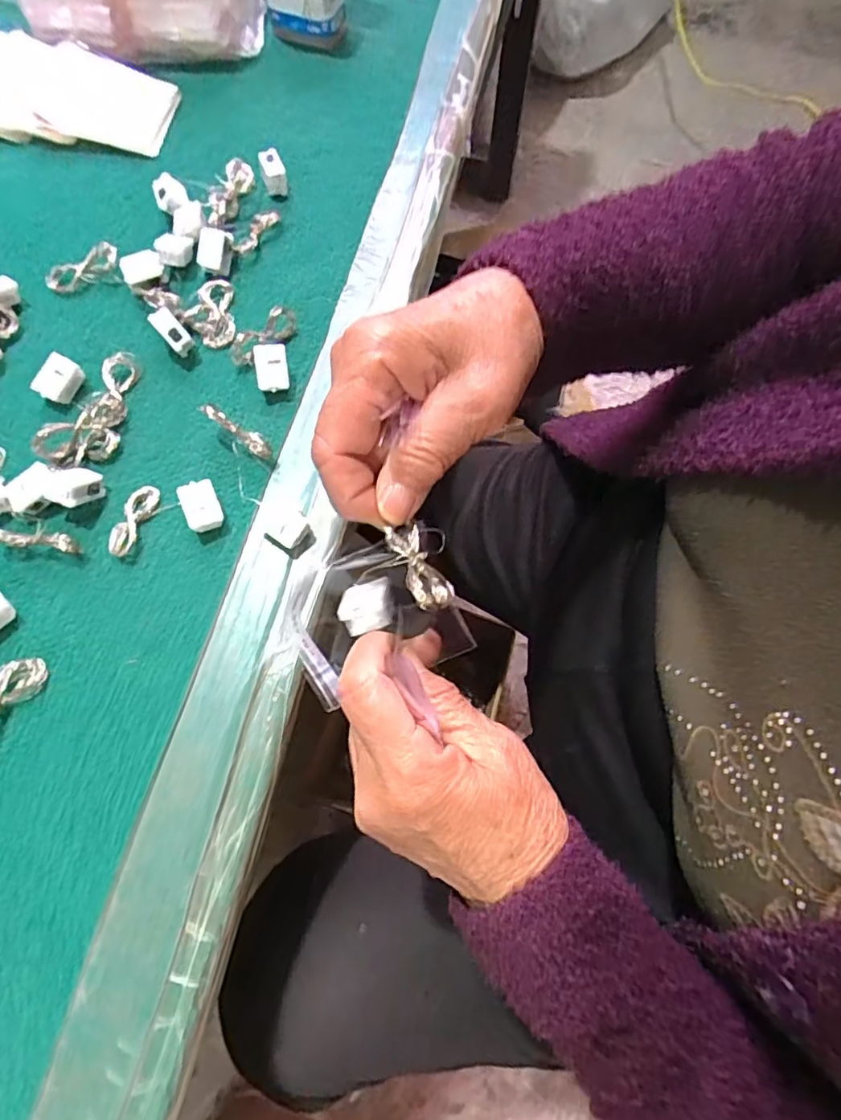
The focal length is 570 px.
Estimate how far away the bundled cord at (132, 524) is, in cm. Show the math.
Opposite edges: (154, 486), (112, 556)
Real size ≈ 4.8 cm
Size in the image = √((154 − 112)² + (556 − 486)²) = 82 px
Depth = focal length × real size ÷ size in the image = 570 × 4.8 ÷ 82 = 33.4 cm
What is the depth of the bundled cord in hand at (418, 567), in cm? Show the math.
Opposite edges: (411, 523), (428, 610)
Real size ≈ 3.5 cm
Size in the image = √((428 − 411)² + (610 − 523)²) = 89 px
Depth = focal length × real size ÷ size in the image = 570 × 3.5 ÷ 89 = 22.4 cm
